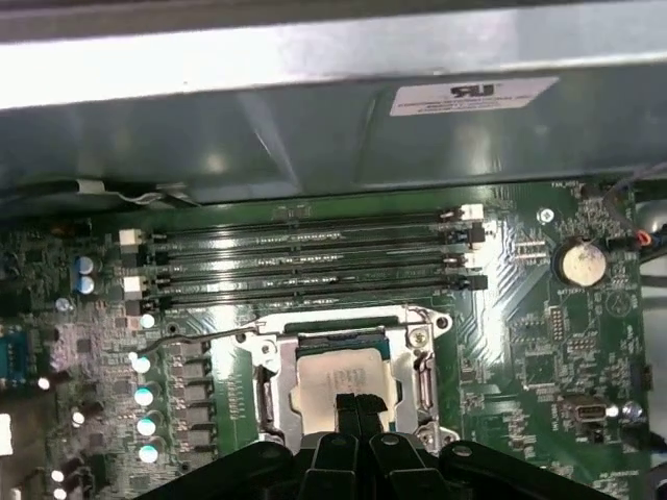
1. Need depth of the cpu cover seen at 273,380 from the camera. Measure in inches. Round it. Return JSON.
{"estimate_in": 7}
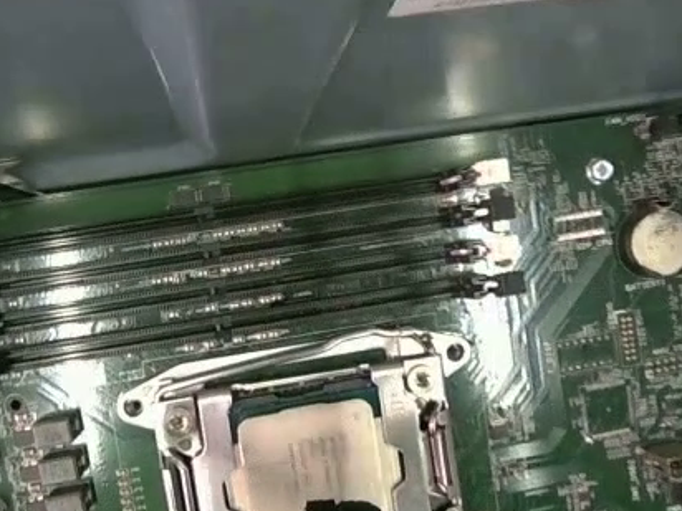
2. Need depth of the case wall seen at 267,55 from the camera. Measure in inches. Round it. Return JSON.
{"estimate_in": 4}
